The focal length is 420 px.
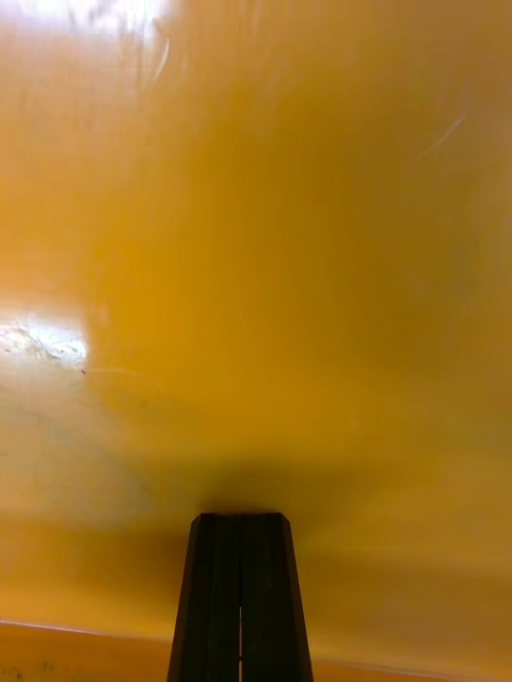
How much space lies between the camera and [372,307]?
68 millimetres

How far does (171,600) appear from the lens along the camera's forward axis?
11.5 centimetres

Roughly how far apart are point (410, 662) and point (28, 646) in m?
0.12

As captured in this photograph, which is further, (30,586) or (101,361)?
(30,586)

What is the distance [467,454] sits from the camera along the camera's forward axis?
0.275 ft

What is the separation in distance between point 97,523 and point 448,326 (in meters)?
0.09

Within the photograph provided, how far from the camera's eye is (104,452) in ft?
0.28

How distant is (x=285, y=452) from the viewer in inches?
3.34

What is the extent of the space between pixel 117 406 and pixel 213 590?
0.133 feet

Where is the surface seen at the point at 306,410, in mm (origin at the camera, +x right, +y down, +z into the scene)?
(11, 15, 79)

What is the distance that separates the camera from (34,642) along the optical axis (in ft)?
0.40

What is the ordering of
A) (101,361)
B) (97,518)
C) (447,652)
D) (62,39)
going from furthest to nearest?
(447,652) > (97,518) > (101,361) > (62,39)

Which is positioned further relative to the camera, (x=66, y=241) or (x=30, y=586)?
(x=30, y=586)

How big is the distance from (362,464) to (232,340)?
0.04 metres

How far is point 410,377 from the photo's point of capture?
0.07 m

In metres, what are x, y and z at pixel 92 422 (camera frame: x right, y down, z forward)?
(-0.030, 0.018, 0.082)

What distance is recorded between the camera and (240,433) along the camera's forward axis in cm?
8.3

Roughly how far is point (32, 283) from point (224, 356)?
3.4 cm

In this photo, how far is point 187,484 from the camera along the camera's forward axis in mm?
91

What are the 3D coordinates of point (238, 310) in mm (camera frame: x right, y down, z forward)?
(-1, -3, 69)

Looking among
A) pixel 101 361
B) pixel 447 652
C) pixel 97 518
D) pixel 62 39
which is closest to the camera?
pixel 62 39

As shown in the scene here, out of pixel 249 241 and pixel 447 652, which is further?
pixel 447 652

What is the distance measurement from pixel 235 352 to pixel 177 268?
1.8cm
